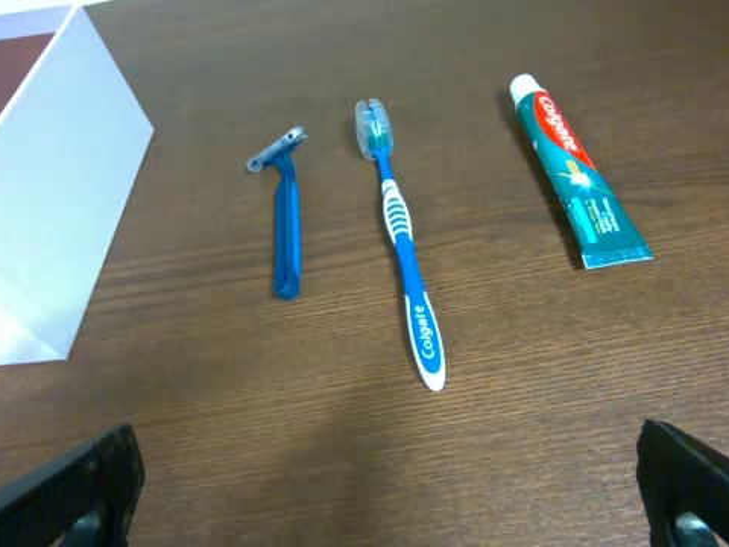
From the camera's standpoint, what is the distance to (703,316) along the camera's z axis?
22.0 centimetres

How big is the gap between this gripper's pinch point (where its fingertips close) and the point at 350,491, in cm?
11.7

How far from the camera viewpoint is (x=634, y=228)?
24.4cm

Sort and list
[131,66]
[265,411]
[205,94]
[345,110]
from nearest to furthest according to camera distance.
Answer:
[265,411]
[345,110]
[205,94]
[131,66]

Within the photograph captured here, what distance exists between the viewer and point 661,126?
11.64 inches

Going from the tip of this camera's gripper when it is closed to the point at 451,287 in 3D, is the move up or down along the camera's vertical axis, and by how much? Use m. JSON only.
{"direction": "up", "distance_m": 0.027}

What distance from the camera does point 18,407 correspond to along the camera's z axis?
0.807 feet

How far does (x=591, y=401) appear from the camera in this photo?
0.672 ft

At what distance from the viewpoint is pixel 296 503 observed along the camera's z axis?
0.655 feet

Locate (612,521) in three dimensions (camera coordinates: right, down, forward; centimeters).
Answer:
(9.2, 9.2, 17.8)

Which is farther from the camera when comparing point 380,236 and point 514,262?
point 380,236

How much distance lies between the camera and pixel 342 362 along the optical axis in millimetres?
234

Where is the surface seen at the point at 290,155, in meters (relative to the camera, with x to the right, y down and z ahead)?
(-0.049, -0.079, 0.330)

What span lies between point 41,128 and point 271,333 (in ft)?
0.505

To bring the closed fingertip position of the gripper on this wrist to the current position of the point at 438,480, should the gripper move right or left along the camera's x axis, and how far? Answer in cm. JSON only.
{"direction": "right", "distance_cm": 2.7}

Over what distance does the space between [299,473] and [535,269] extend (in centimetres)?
14.8

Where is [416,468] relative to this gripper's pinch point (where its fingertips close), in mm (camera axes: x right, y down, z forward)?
(19, 45, 105)

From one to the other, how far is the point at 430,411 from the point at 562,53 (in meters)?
0.288

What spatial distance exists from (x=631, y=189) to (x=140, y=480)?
27.4 centimetres

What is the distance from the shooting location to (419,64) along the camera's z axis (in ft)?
1.227

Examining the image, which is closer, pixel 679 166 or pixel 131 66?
pixel 679 166

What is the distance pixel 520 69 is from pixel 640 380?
0.243 meters

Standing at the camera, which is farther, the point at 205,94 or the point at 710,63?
the point at 205,94

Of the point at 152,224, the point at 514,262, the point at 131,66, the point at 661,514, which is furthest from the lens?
the point at 131,66

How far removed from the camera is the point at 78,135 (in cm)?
27.7

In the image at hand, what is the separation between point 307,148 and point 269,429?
192mm

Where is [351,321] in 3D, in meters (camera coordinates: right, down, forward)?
(-0.006, 0.024, 0.247)
